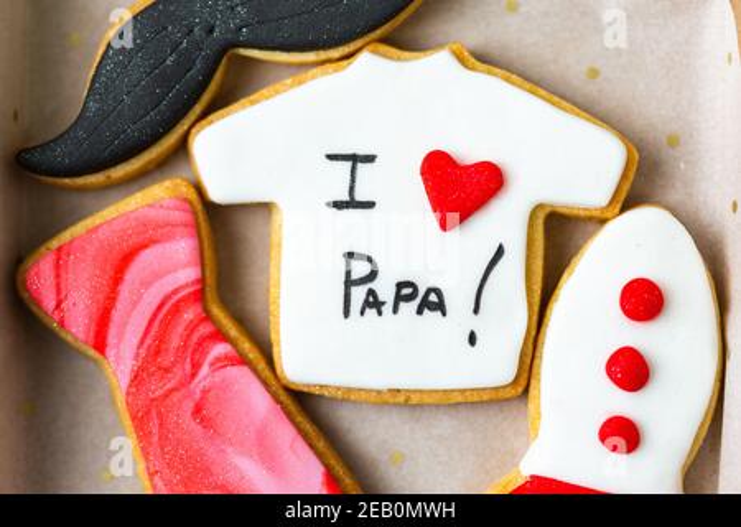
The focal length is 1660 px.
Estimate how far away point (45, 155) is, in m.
0.320
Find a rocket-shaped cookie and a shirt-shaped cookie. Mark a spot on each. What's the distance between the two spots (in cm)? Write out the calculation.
Rocket-shaped cookie: at (623, 364), depth ≈ 31.0 cm
Shirt-shaped cookie: at (409, 218), depth ≈ 31.8 cm
Gap in the image plane ≈ 4.8 cm
Depth gap = 31.8 − 31.0 = 0.8 cm
Straight-line distance = √(gap in the image plane² + depth gap²) = √(4.8² + 0.8²) = 4.9 cm
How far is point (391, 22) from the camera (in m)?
0.320
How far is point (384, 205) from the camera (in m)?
0.317
